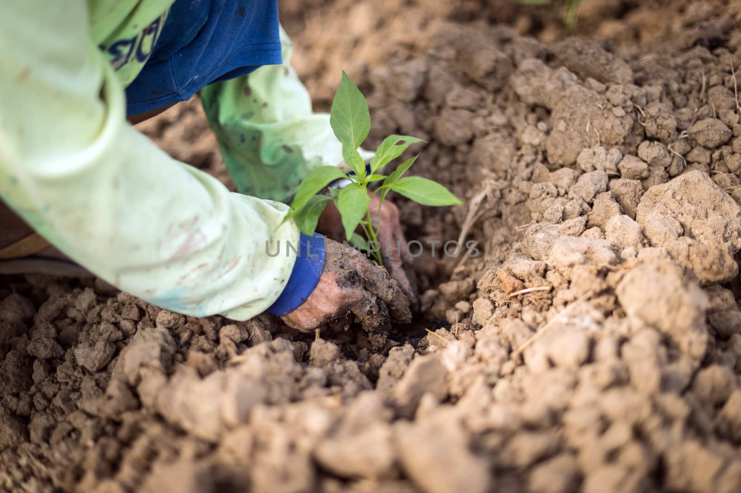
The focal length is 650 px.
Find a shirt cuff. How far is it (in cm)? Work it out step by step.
Position in the image: (302, 275)
Endpoints: (281, 315), (322, 235)
Apparent size = √((322 - 281)² + (315 - 235)²) = 90 px
Real size ≈ 7.4 cm
Depth = focal length × real size / apparent size = 650 × 7.4 / 90 = 53.4 cm
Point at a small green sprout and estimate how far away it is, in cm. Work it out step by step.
Position in the image: (357, 190)
Endpoints: (347, 75), (359, 246)
Apparent size = √((359 - 347)² + (246 - 75)²) = 171 px
Real size ≈ 14.3 cm
Depth = focal length × real size / apparent size = 650 × 14.3 / 171 = 54.4 cm
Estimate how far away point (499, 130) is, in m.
0.702
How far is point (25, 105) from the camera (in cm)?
40.4
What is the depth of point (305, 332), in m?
0.565
